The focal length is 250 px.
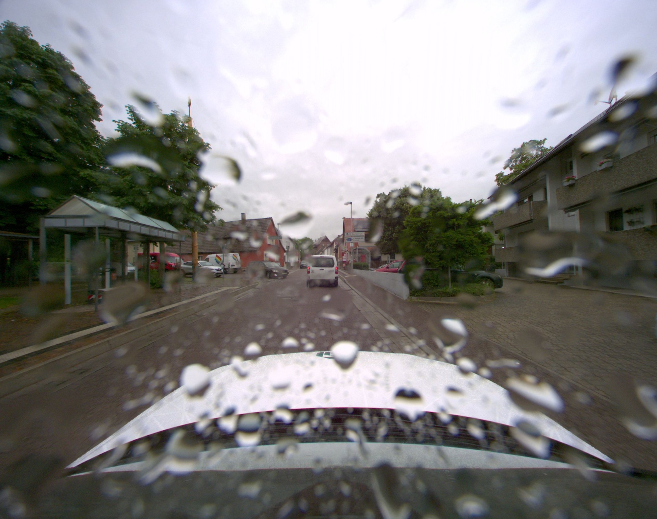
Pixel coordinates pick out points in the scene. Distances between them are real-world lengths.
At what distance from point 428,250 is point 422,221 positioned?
1040mm

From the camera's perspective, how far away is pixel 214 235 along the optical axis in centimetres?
3844

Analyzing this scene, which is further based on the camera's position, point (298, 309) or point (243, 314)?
point (298, 309)

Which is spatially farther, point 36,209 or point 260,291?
point 36,209

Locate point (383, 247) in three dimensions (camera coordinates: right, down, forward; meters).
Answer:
(5.15, -1.04, 25.13)

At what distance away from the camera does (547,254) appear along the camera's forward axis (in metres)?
15.7

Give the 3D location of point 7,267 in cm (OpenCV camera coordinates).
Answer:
(-1710, 50, 1293)

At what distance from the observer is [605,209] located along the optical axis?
12248 mm

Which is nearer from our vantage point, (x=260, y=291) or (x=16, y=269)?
(x=260, y=291)

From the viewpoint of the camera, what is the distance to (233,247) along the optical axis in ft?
116

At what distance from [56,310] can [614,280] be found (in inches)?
859

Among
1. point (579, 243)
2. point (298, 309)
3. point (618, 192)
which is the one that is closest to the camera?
point (298, 309)

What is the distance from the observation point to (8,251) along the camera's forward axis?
13.0m

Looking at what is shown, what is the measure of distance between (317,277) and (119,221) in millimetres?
8312

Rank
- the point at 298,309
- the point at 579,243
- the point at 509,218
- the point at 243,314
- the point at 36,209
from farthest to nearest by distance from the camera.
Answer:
the point at 509,218 → the point at 36,209 → the point at 579,243 → the point at 298,309 → the point at 243,314

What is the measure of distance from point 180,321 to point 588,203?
1713cm

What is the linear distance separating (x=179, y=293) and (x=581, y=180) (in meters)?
18.8

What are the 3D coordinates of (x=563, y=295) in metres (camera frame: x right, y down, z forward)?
(8.59, 1.39, 9.18)

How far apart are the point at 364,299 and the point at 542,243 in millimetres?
14153

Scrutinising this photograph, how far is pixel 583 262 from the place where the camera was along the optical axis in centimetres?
1299

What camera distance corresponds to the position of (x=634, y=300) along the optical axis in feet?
26.0

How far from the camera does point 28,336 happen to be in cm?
442

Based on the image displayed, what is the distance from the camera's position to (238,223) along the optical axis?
128ft
